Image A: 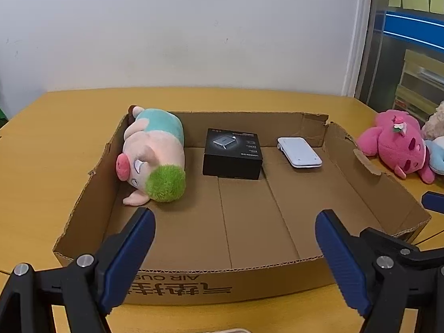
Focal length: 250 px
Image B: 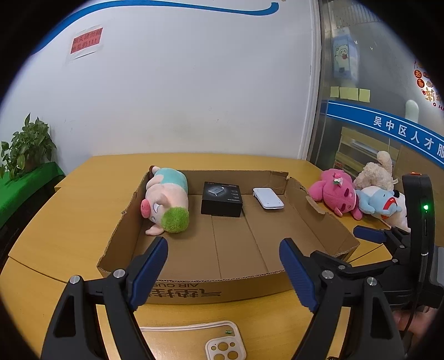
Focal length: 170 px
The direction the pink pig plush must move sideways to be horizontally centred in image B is left.
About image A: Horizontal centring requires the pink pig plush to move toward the left.
